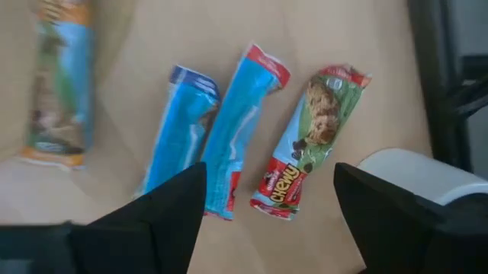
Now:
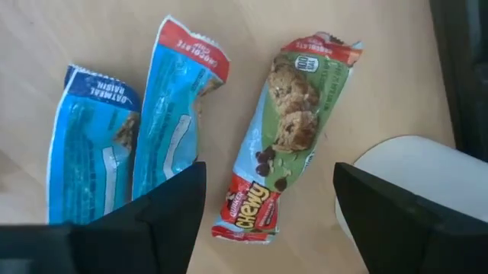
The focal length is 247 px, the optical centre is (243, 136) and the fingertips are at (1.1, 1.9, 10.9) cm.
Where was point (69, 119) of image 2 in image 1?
[180, 100]
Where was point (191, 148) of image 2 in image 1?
[251, 131]
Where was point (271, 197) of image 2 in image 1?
[300, 176]
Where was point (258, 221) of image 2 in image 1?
[287, 195]
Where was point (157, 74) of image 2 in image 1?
[240, 76]
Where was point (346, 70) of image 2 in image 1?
[360, 90]
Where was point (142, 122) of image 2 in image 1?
[222, 109]
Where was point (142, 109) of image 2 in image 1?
[223, 100]
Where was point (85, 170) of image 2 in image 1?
[182, 135]
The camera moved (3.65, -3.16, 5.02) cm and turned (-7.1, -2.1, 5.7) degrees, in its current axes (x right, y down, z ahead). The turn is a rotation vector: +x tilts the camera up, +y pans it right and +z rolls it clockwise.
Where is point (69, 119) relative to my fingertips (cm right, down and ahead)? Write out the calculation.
Match in image 1: (180, 100)
Lens distortion: small
Corrected for the turn = (180, 100) rotated by (7.1, 2.1, -5.7) degrees = (183, 75)
Disparity in x = 183 - 69 = 114 px
Pixels from centre = 183 - 243 = -60 px
Depth = (focal length × move right - pixels from centre × move ahead) / disparity = (247 × 3.65 - (-60) × 5.02) / 114 = (901.55 - (-301.2)) / 114 = 1202.75 / 114 = 10.6 cm
Right of the camera = (x - centre x) × depth / focal length = (69 - 243) × 10.6 / 247 = -7.5 cm
Down from the camera = (y - centre y) × depth / focal length = (119 - 136) × 10.6 / 247 = -0.7 cm
Offset = (right, down, depth) - fingertips = (-7.5, -0.7, 10.6) - (1.1, 1.9, 10.9) = (-8.6, -2.6, -0.3) cm
If I closed now, would that point be between the fingertips? no
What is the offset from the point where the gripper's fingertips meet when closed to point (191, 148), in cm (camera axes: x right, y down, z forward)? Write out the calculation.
Match in image 1: (251, 131)
Lens distortion: small
Corrected for the turn = (251, 131) rotated by (7.1, 2.1, -5.7) degrees = (258, 99)
Disparity in x = 258 - 191 = 67 px
Pixels from centre = 258 - 243 = 15 px
Depth = (focal length × move right - pixels from centre × move ahead) / disparity = (247 × 3.65 - 15 × 5.02) / 67 = (901.55 - 75.3) / 67 = 826.25 / 67 = 12.3 cm
Right of the camera = (x - centre x) × depth / focal length = (191 - 243) × 12.3 / 247 = -2.6 cm
Down from the camera = (y - centre y) × depth / focal length = (148 - 136) × 12.3 / 247 = 0.6 cm
Offset = (right, down, depth) - fingertips = (-2.6, 0.6, 12.3) - (1.1, 1.9, 10.9) = (-3.7, -1.3, 1.4) cm
If I closed now, would that point be between the fingertips? no
